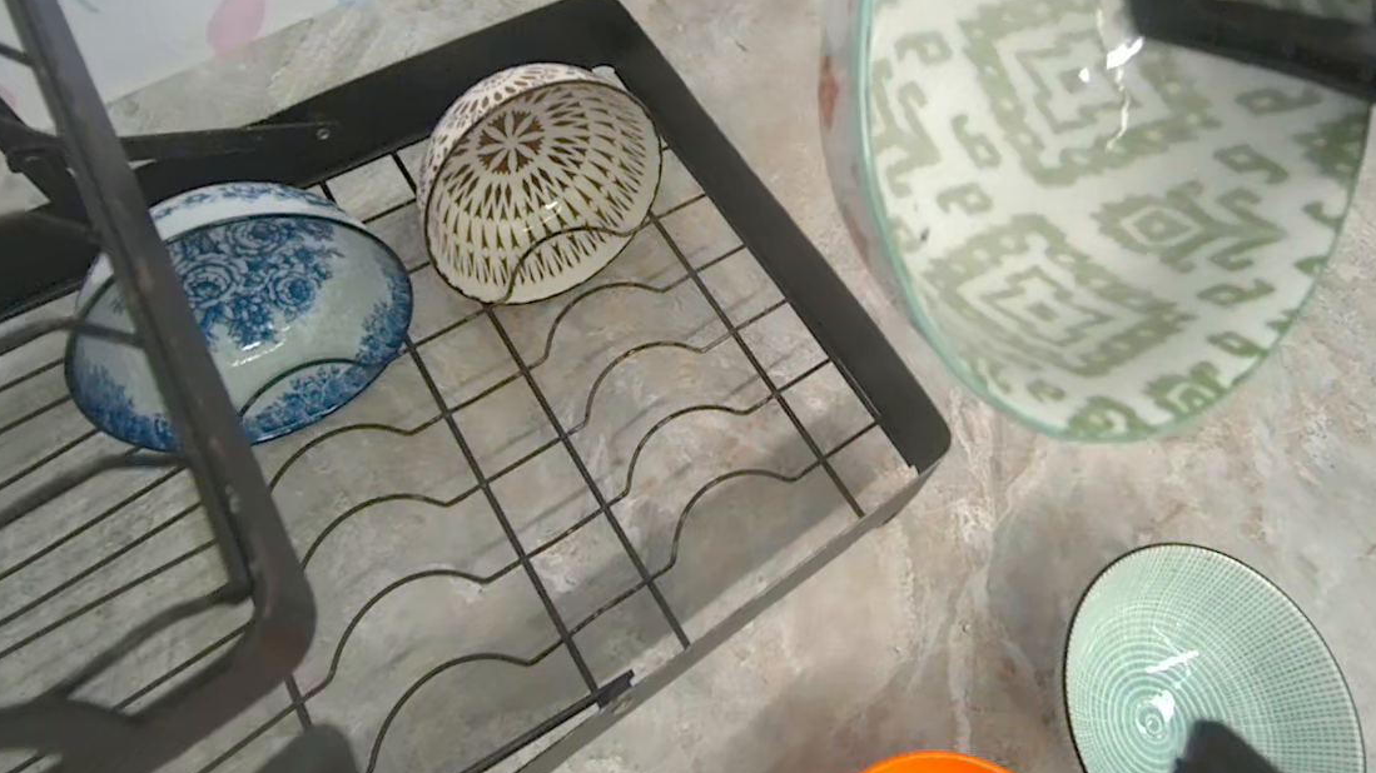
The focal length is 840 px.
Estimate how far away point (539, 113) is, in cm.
39.7
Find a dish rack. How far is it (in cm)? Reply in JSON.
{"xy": [565, 508], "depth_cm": 37.5}
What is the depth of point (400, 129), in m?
0.415
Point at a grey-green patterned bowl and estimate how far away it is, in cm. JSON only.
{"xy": [1191, 644], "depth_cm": 35.5}
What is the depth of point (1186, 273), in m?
0.178
